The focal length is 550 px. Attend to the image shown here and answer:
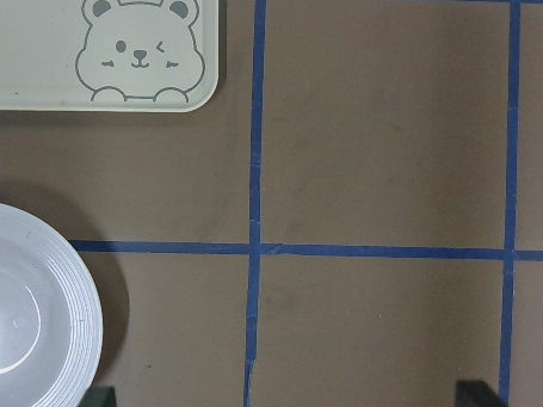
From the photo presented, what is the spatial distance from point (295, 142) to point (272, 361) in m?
0.203

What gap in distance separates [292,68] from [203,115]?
9.3cm

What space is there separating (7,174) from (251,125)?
22.6 centimetres

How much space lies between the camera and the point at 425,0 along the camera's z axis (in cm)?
51.5

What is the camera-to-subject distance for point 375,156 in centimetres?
51.6

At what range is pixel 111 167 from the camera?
1.631ft

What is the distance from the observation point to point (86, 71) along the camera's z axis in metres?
0.491

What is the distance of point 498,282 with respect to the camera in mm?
529

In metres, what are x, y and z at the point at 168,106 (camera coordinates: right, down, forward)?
(-0.094, -0.088, 0.497)

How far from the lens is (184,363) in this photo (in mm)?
508

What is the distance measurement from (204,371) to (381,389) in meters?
0.165

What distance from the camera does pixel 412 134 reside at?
0.518 metres

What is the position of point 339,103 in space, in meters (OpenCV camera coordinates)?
(0.063, -0.093, 0.512)

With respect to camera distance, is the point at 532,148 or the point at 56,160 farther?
the point at 532,148

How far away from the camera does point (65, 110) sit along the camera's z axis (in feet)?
1.609

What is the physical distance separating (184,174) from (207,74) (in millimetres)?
94

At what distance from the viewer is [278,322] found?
0.514 meters

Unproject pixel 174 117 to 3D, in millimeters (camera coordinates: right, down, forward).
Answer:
(-88, -79, 500)

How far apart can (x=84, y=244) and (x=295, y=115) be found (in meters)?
0.227

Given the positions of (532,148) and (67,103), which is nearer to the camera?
(67,103)

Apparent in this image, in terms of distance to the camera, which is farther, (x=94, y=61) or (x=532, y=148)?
(x=532, y=148)
